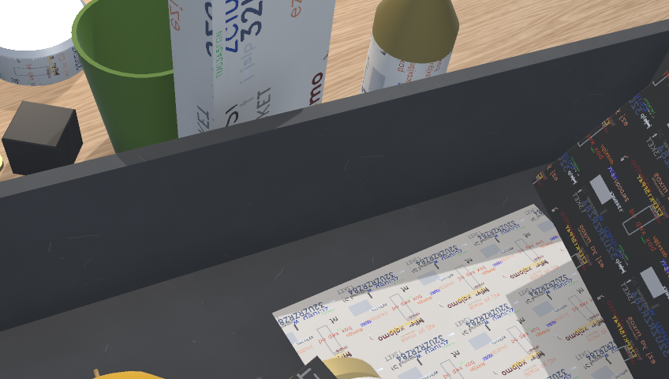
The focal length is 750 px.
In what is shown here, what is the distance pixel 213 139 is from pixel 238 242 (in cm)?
10.0

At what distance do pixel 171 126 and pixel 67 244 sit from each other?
11.6cm

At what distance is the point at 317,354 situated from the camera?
0.423m

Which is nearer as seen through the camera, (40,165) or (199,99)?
(199,99)

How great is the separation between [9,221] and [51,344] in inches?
3.92

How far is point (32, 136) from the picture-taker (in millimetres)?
492

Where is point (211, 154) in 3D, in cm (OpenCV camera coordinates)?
(-6.5, -1.9, 40.1)

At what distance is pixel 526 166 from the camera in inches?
22.23

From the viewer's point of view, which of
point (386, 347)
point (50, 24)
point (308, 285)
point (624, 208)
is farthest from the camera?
point (50, 24)

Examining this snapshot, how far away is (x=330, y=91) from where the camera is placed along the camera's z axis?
602mm

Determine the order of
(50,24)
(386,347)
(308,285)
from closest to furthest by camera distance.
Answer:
1. (386,347)
2. (308,285)
3. (50,24)

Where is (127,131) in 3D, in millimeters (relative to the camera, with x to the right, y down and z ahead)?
(-135, -38, 490)

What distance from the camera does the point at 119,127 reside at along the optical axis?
49.0 centimetres

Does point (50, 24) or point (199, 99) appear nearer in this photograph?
point (199, 99)

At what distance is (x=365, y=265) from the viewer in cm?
49.9

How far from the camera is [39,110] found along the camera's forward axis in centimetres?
50.7

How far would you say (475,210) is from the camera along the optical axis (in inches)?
21.19

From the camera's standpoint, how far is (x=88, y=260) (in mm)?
426

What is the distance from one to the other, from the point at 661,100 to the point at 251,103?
0.727 feet

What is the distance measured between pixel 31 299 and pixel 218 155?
14.0 cm

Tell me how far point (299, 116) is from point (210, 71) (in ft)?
0.178

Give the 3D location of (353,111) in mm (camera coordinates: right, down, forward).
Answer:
(10, -44, 424)
